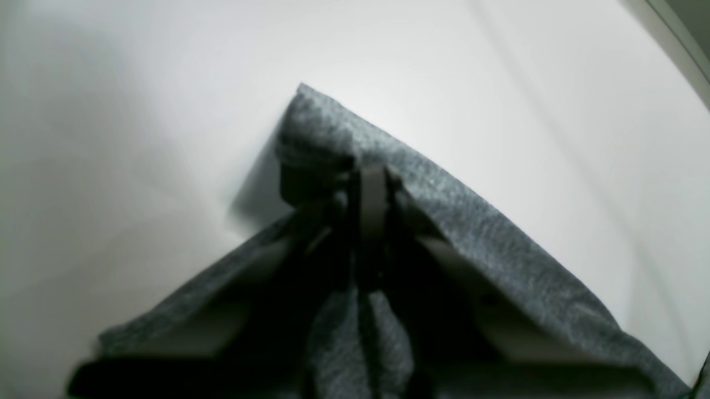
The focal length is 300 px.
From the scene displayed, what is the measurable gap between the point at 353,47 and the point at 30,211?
17.1 centimetres

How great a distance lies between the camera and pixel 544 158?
0.213 metres

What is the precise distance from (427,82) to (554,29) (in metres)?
0.150

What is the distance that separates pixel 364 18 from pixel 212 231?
0.155 meters

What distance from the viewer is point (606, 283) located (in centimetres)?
21.0

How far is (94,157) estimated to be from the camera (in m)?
0.127

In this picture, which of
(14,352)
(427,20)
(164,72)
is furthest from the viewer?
(427,20)

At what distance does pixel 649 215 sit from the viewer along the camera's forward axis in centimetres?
24.4

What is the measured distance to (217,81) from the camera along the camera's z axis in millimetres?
150

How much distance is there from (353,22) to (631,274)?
0.266 m

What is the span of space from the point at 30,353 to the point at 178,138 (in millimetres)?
98

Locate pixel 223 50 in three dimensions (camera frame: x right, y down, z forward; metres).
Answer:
(-0.071, -0.079, 0.155)

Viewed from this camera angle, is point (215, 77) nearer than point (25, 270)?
No

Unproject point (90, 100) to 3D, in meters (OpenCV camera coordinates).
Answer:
(-0.120, -0.045, 0.132)

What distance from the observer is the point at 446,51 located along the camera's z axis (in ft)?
0.666

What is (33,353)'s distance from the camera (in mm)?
108

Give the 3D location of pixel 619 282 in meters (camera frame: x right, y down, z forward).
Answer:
(0.187, 0.058, 0.215)

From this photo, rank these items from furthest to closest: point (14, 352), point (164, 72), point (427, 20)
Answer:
point (427, 20) → point (164, 72) → point (14, 352)

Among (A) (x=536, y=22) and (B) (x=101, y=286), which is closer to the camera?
(B) (x=101, y=286)

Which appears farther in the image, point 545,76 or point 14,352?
point 545,76

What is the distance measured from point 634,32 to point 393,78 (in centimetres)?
29.2

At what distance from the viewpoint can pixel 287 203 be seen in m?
0.146

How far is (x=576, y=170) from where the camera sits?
22.2cm
